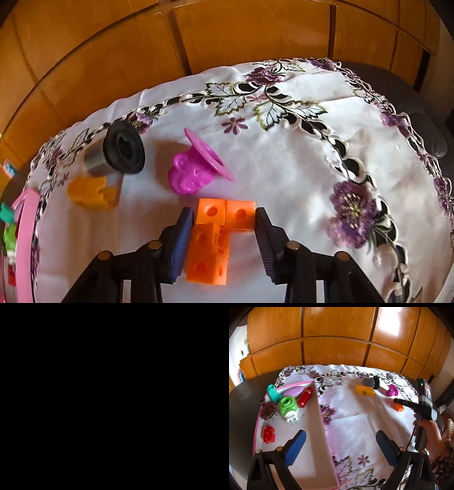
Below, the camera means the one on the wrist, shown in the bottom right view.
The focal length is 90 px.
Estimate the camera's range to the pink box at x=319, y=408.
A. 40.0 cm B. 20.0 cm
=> B
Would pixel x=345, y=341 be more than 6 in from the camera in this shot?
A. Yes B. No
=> A
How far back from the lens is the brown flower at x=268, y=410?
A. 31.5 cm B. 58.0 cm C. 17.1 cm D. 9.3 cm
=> C
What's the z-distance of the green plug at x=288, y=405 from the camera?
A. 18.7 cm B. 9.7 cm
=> A
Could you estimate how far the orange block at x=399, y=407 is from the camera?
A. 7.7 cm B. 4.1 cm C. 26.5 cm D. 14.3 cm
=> C
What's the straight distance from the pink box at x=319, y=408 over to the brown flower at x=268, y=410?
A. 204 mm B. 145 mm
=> B
